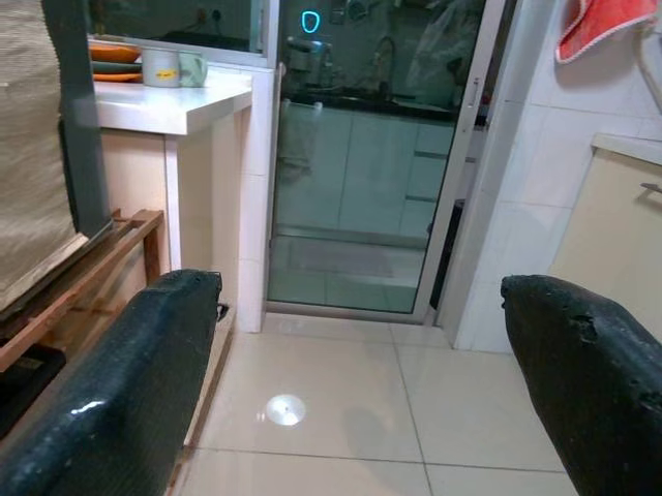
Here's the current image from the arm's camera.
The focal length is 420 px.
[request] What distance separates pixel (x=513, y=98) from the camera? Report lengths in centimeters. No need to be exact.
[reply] Roughly 110 centimeters from the viewpoint.
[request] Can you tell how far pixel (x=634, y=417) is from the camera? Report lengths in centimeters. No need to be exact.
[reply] The depth is 6 centimeters.
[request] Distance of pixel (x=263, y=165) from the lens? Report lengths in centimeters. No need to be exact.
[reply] Depth: 110 centimeters.
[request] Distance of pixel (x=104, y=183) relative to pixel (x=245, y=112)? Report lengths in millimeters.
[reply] Straight line: 582 millimeters.
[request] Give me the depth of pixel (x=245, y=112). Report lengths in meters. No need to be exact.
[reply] Somewhere near 1.03 meters.
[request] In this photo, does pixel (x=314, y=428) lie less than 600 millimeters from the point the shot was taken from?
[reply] No
